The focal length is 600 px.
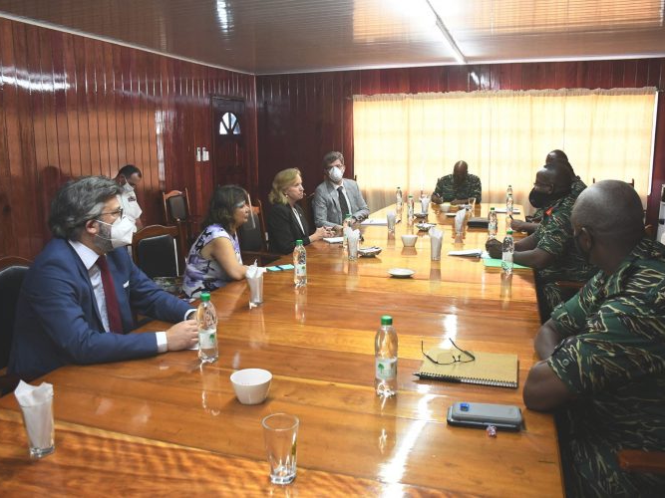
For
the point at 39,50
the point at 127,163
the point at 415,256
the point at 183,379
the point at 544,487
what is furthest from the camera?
the point at 127,163

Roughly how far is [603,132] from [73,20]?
6201 mm

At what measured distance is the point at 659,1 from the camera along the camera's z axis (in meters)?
4.42

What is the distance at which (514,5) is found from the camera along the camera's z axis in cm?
449

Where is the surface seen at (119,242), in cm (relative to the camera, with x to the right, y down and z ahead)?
(-74, -2, 206)

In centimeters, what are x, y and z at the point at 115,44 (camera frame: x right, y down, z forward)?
(-214, -201, 586)

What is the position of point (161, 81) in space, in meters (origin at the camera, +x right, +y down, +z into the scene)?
(-1.90, -1.86, 6.62)

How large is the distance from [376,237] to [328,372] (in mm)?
2718

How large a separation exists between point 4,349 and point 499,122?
7.00 meters

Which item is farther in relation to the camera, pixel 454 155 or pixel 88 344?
pixel 454 155

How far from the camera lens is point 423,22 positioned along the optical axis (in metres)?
5.18

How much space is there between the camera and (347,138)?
337 inches

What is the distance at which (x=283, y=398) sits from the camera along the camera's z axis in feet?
5.02

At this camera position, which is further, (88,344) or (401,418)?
(88,344)

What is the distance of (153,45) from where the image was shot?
20.0ft

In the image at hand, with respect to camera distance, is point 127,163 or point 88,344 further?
point 127,163

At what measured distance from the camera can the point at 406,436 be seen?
1.33 m

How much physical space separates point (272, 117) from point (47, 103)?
13.5 feet

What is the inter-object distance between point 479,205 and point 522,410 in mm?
5426

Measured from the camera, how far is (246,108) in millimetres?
8571

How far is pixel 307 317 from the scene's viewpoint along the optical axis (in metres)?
2.26

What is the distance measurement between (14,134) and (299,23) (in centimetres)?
252

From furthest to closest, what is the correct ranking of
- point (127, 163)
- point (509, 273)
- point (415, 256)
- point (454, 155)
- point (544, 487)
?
point (454, 155), point (127, 163), point (415, 256), point (509, 273), point (544, 487)
